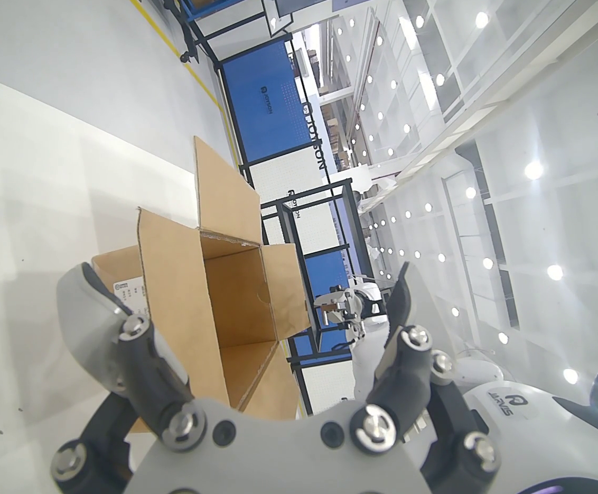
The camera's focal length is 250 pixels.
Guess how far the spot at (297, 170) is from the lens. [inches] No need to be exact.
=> 132
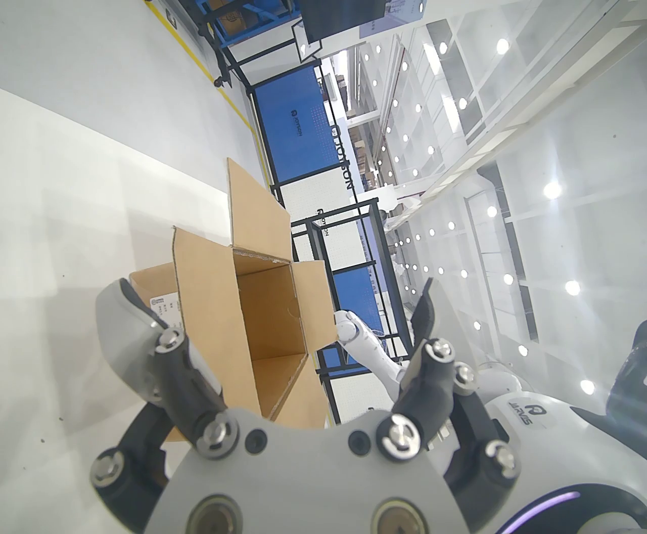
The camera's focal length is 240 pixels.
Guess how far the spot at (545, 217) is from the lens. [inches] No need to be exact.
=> 142
